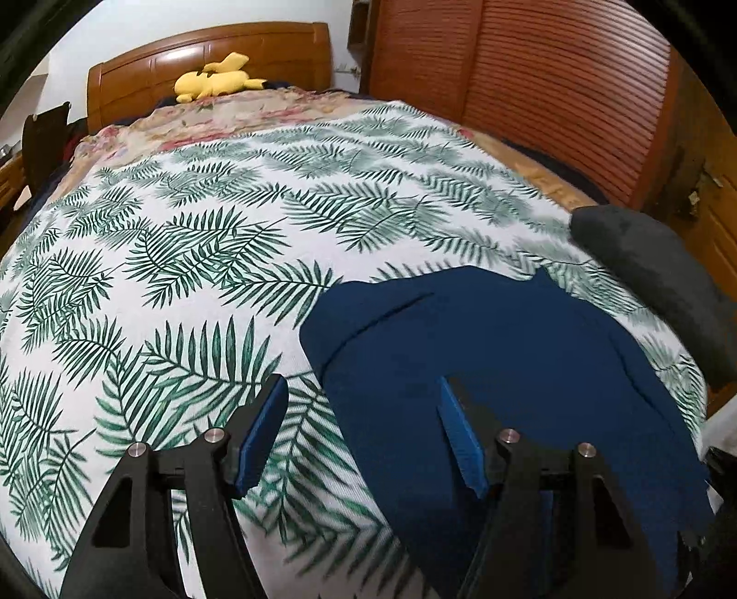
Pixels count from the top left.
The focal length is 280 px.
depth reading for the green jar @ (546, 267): not in the image
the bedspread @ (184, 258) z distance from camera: 23.5 centimetres
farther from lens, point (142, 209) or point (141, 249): point (142, 209)
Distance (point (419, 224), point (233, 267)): 19.8 centimetres
